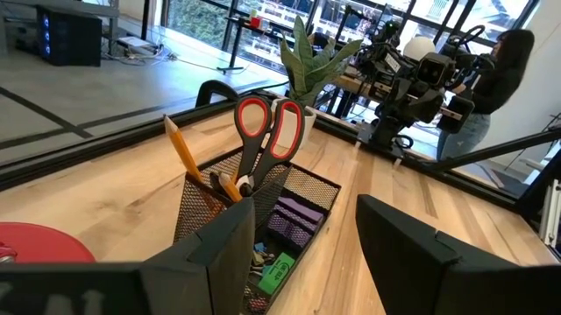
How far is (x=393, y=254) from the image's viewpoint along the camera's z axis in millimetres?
77

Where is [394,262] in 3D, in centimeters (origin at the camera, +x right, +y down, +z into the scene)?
(3.0, 2.8, 7.7)

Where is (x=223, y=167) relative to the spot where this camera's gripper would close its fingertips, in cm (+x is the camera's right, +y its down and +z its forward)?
(-6.7, -1.2, 16.1)

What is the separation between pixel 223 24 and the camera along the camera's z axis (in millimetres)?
4522

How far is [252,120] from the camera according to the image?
256 mm

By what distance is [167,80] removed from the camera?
133.52 inches

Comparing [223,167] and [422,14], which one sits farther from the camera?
[422,14]

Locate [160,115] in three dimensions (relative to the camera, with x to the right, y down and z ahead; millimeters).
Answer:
(-1080, -402, 2513)

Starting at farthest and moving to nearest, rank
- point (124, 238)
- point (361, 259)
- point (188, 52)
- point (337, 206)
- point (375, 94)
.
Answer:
point (188, 52) → point (375, 94) → point (337, 206) → point (361, 259) → point (124, 238)

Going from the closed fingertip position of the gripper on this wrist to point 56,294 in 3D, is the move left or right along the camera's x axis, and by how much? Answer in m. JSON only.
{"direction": "left", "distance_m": 0.038}

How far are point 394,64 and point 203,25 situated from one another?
475.7cm

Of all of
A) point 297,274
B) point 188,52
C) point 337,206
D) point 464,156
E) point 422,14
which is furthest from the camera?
point 188,52

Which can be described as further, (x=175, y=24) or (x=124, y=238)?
(x=175, y=24)

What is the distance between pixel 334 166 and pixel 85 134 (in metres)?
1.947

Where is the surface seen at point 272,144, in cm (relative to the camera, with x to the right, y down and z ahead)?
(-0.9, -1.4, 25.1)

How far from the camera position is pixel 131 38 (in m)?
3.900

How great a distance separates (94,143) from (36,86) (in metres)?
2.612

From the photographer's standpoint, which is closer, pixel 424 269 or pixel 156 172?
pixel 424 269

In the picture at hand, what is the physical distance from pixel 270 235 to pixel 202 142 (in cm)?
23.9

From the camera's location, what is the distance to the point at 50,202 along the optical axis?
0.927 feet

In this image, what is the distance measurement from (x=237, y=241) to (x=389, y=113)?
67.9cm

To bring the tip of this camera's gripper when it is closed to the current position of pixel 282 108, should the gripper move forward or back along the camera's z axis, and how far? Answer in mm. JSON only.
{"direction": "forward", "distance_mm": 155}

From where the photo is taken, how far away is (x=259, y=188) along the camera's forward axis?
252 mm

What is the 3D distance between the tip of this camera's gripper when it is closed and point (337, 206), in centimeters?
35.3

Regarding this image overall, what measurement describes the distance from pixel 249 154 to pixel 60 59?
11.239ft

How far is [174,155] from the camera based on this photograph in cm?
43.1

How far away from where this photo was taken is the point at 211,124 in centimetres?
57.1
